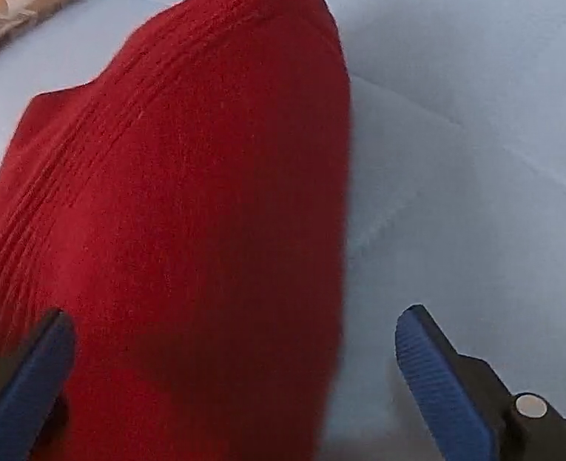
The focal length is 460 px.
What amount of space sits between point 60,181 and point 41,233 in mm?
23

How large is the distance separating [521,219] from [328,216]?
7.6 cm

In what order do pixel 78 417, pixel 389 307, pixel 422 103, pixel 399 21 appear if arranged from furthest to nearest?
pixel 399 21
pixel 422 103
pixel 389 307
pixel 78 417

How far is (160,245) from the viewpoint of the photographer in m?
0.143

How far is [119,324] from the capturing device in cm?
13.5

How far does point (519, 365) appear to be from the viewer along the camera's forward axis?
0.137 m

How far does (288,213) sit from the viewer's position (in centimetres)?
16.0

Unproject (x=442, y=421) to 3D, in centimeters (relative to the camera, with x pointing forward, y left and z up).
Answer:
(9.2, -3.6, -4.3)

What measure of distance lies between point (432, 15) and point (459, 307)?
167 millimetres

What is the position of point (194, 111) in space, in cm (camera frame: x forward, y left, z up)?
(15.9, 3.1, 4.3)

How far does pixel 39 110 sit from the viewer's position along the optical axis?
0.238 m

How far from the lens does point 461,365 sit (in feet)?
0.305

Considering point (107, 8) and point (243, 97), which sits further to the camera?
point (107, 8)

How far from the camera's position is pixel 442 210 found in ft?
0.585

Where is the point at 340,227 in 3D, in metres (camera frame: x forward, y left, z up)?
(0.180, -0.023, 0.001)

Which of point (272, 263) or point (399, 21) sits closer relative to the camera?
point (272, 263)

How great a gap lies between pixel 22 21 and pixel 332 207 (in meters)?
0.728

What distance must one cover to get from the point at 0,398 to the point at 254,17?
161mm

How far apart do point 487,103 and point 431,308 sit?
9.8cm

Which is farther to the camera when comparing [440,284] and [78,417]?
[440,284]

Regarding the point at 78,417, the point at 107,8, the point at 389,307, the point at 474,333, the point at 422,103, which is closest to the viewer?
the point at 78,417

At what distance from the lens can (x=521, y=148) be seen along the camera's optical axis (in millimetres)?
173

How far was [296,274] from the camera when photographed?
15.8cm
